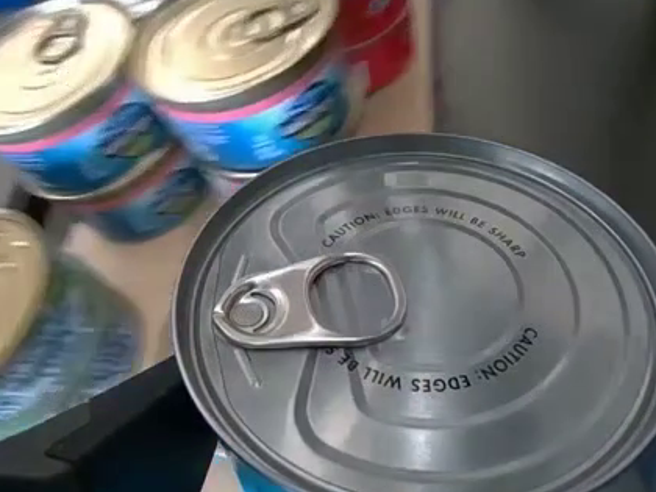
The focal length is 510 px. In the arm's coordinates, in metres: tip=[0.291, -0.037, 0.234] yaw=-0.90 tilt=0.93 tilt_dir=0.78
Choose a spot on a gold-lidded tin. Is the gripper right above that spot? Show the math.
Gold-lidded tin: pixel (238, 66)
Where the gripper would land: (419, 360)
Gap right in the picture ≈ -0.064 m
Gap up in the picture ≈ 0.126 m
Picture right, in the arm's axes = (cos(yaw), sin(yaw)) = (cos(-0.90), sin(-0.90)) = (0.622, -0.783)
Picture up, in the arm's axes = (-sin(yaw), cos(yaw)) = (0.783, 0.622)
Move = gap right * picture right + gap up * picture up = -0.064 * (0.622, -0.783) + 0.126 * (0.783, 0.622) = (0.059, 0.128) m
Target = tip + move = (0.291, -0.037) + (0.059, 0.128) = (0.350, 0.091) m
Distance to move = sqrt(0.059^2 + 0.128^2) = 0.141 m
Lined up (within 0.02 m)? 0.141 >= 0.02, so no
